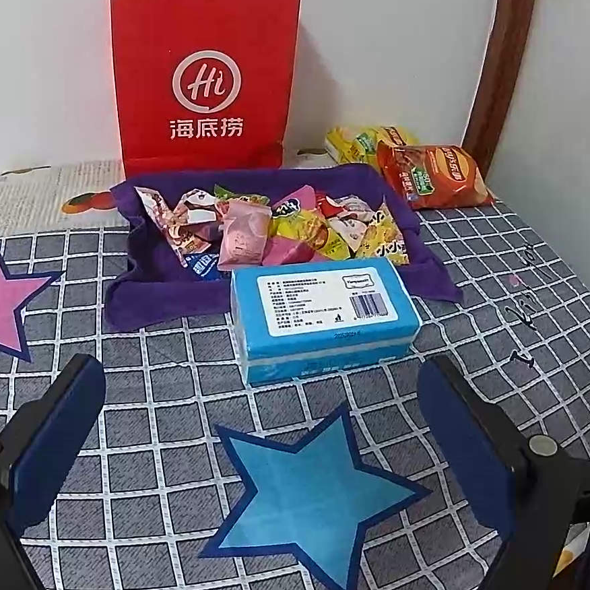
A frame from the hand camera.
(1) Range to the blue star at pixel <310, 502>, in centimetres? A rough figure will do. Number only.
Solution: 26
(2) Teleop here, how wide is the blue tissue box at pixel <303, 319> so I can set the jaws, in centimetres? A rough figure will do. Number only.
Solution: 10
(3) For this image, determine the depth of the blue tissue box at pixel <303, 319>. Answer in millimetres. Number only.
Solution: 336
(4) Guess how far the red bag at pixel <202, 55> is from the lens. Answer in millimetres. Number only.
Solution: 459
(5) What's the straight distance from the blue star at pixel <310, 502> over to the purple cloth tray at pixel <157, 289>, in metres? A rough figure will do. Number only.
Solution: 0.23
